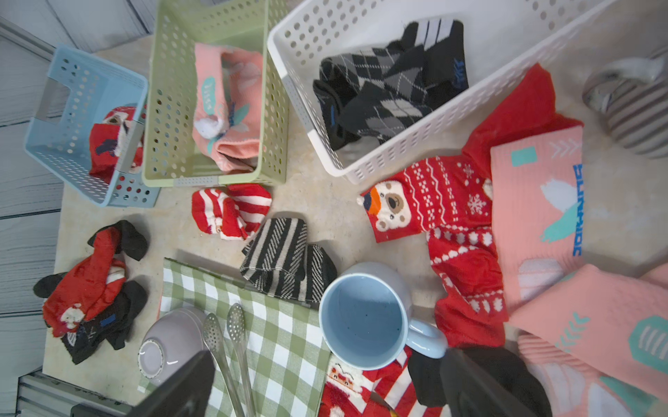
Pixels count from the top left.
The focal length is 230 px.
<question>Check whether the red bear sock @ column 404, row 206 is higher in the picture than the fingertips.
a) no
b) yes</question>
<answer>b) yes</answer>
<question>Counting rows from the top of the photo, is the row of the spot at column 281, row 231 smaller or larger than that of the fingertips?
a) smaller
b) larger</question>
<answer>a) smaller</answer>
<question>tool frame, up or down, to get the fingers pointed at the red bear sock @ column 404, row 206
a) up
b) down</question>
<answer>b) down</answer>
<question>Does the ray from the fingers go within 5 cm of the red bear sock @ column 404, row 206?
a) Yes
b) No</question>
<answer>b) No</answer>
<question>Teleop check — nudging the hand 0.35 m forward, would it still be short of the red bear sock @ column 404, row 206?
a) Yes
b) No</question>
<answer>b) No</answer>
